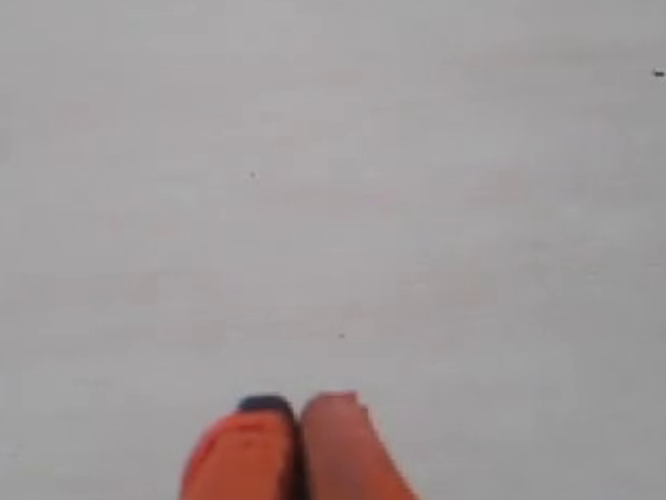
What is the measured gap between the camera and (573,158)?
18.70 inches

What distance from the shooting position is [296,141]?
0.481m

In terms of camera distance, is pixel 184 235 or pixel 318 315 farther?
pixel 184 235

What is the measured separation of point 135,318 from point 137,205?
72mm

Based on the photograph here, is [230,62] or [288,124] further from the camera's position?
[230,62]

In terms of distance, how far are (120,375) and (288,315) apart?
6.5cm

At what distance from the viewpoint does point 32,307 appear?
386mm

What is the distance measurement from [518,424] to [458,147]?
0.548ft

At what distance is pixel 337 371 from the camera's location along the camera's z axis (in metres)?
0.365

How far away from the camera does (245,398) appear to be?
35.1 cm

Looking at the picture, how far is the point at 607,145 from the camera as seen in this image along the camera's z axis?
48.4 centimetres

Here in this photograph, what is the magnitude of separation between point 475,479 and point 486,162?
180mm

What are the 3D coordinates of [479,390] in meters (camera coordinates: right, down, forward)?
(0.049, 0.047, 0.360)

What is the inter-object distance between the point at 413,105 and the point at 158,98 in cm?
12.6

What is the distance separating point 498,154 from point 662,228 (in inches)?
3.16

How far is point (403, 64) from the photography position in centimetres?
54.3

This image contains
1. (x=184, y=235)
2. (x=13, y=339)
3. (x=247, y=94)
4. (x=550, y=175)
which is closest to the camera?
(x=13, y=339)

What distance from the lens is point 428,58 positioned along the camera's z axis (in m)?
0.548

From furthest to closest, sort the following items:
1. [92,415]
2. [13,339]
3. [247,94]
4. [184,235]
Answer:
[247,94]
[184,235]
[13,339]
[92,415]

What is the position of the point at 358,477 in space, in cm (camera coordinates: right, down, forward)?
(0.2, 2.1, 9.7)

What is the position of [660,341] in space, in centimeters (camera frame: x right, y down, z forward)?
(11.6, 3.2, 38.2)

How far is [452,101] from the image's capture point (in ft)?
1.687
